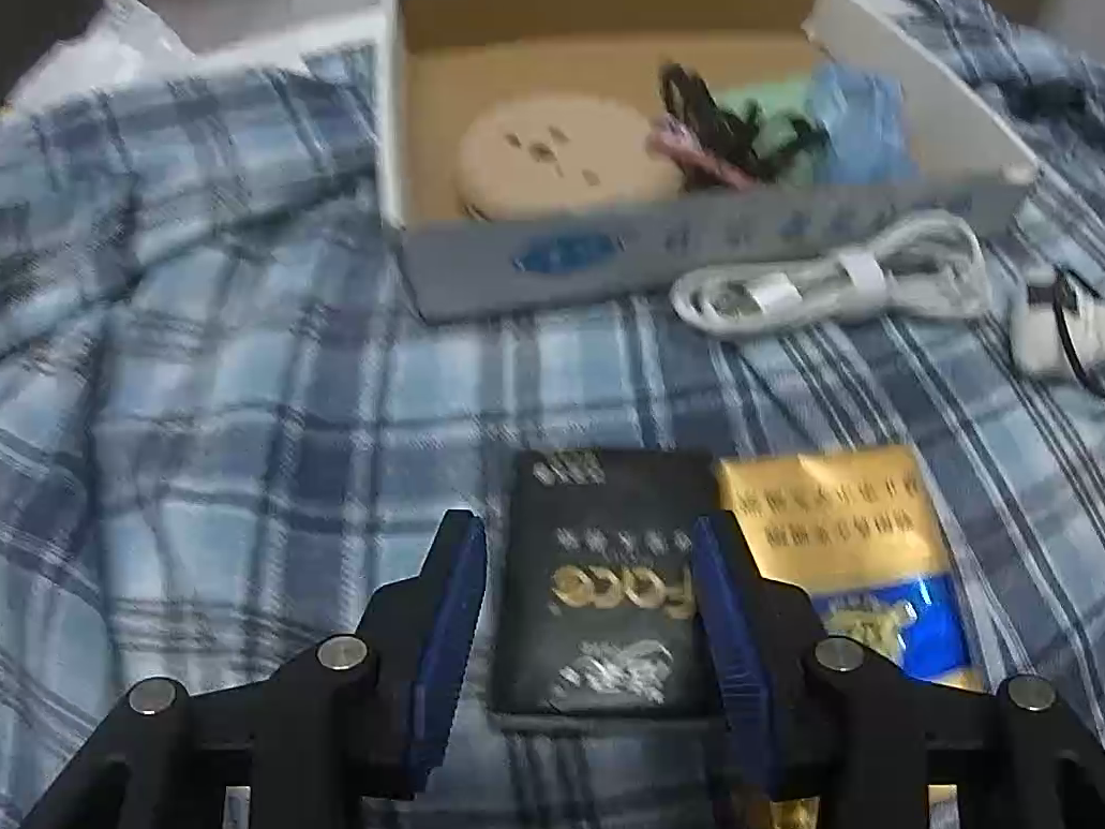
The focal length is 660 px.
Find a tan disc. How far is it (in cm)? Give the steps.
Location: (543, 154)
Edge pixels: (457, 166), (644, 140)
Apparent span = √((644 − 457)² + (166 − 140)²) = 189 px
Actual span ≈ 6.8 cm
Depth = focal length × actual span ÷ apparent span = 660 × 6.8 ÷ 189 = 23.7 cm
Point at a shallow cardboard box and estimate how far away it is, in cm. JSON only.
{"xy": [466, 47], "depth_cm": 30.1}
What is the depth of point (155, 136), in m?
0.206
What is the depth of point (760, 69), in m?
0.307
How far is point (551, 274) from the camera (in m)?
0.190
